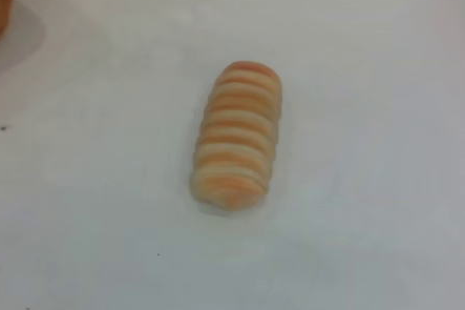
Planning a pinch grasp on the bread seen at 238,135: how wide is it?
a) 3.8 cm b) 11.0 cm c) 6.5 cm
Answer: c)
